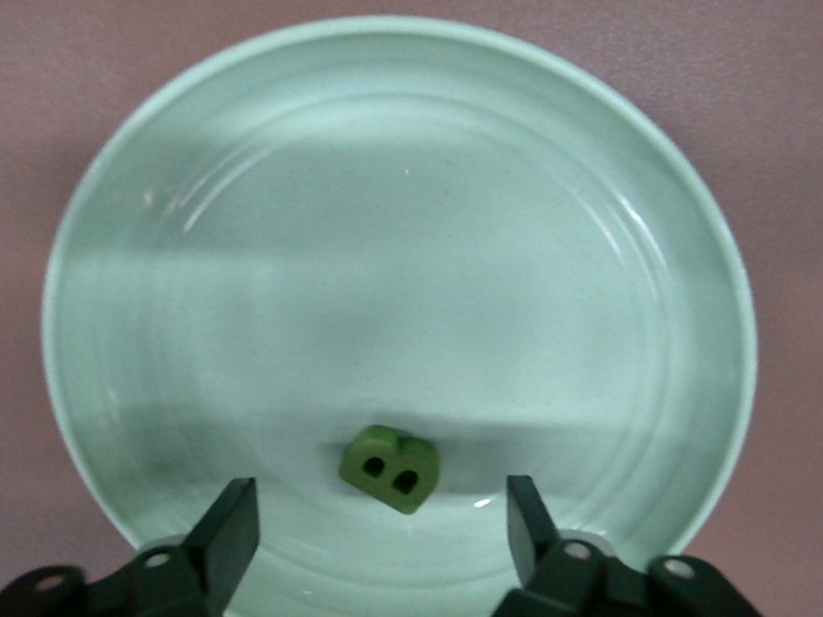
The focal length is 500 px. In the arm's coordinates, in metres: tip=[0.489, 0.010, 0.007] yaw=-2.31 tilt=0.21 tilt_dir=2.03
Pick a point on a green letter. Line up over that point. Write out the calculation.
Green letter: pixel (390, 468)
Going straight down, the gripper lands at: (382, 489)
Gap right in the image ~ 0.003 m
Gap up in the image ~ 0.008 m
Image right, in the arm's axes = (cos(yaw), sin(yaw)) = (cos(-2.31), sin(-2.31)) = (-0.674, -0.739)
Image up, in the arm's axes = (-sin(yaw), cos(yaw)) = (0.739, -0.674)
Move = gap right * image right + gap up * image up = 0.003 * (-0.674, -0.739) + 0.008 * (0.739, -0.674) = (0.004, -0.008) m
Target = tip + move = (0.489, 0.010) + (0.004, -0.008) = (0.493, 0.002) m
Distance to move = sqrt(0.004**2 + (-0.008)**2) = 0.009 m
Lined up before moving (within 0.02 m)? 0.009 < 0.02, so yes
